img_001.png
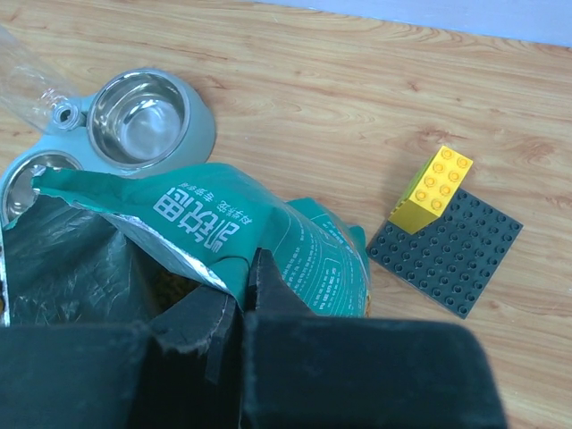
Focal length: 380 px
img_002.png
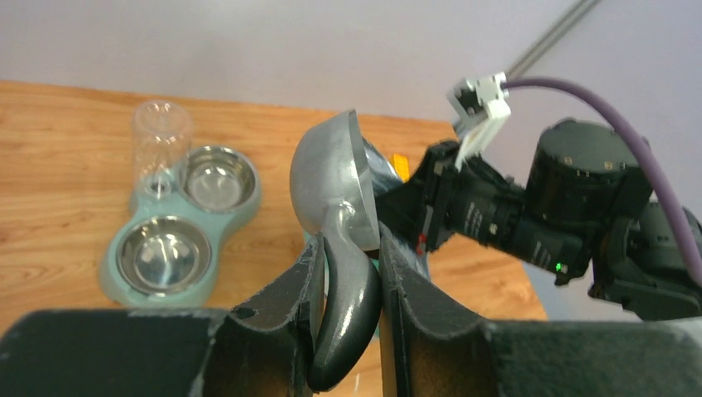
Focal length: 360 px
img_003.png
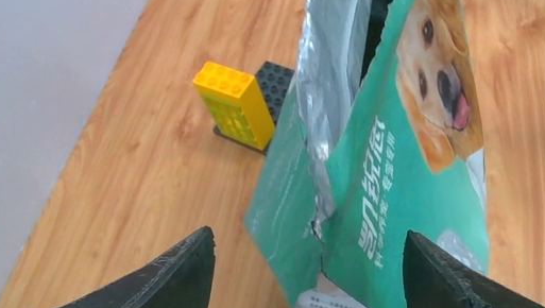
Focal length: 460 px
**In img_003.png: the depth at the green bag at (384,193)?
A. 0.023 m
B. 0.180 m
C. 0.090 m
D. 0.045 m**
B. 0.180 m

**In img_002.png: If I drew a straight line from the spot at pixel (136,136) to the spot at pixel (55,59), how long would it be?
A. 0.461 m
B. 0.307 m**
B. 0.307 m

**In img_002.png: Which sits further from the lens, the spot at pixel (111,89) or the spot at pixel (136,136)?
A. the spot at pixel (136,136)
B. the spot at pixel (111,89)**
B. the spot at pixel (111,89)

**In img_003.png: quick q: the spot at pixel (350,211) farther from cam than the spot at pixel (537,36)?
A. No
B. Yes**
A. No

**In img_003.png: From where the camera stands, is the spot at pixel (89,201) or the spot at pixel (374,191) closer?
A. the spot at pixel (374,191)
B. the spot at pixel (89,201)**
A. the spot at pixel (374,191)

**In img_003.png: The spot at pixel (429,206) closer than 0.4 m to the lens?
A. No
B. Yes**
B. Yes

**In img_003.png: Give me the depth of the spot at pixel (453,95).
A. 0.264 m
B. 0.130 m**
A. 0.264 m

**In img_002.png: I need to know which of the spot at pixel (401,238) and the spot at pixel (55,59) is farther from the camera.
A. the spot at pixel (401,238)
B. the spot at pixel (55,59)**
B. the spot at pixel (55,59)

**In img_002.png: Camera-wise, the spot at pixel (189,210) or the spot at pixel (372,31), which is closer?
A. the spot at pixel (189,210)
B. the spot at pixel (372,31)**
A. the spot at pixel (189,210)

